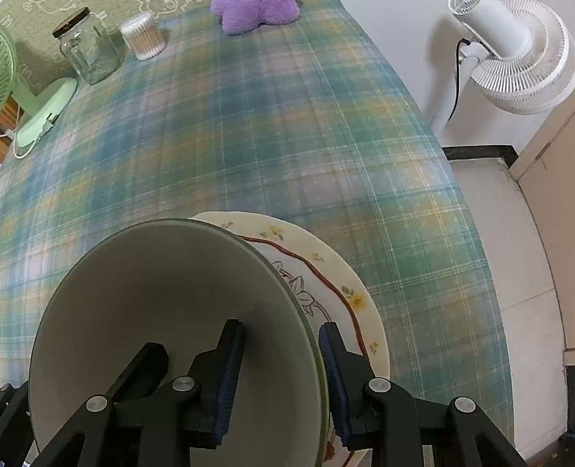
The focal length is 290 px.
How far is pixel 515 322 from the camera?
78.6 cm

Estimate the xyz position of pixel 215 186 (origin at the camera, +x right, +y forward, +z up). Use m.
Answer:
(-0.063, 0.249, 0.043)

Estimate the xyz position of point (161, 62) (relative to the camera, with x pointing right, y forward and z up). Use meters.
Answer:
(-0.188, 0.356, 0.267)

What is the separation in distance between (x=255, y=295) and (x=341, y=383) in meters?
0.039

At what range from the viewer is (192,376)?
77mm

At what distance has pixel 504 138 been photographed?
0.907 metres

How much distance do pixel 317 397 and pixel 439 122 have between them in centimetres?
71.2

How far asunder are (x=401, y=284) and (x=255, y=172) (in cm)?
15.2

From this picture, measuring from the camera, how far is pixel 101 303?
10.9 centimetres

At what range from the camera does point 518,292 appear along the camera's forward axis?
0.822 m

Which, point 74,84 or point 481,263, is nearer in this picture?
point 481,263

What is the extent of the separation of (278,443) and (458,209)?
22.1 cm

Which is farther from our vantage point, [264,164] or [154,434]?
[264,164]

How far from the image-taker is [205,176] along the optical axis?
0.255m

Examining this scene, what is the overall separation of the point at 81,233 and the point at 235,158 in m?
0.184

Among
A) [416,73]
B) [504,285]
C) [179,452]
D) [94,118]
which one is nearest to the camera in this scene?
[179,452]

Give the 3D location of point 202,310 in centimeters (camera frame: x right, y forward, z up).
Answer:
(-3.7, 12.0, -3.3)

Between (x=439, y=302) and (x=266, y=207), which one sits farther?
(x=266, y=207)

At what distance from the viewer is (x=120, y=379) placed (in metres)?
0.090

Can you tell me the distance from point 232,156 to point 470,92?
86.0 centimetres

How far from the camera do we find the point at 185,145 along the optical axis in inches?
10.80

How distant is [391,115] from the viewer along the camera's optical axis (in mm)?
261

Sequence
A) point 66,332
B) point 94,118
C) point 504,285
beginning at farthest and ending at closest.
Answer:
point 504,285
point 94,118
point 66,332
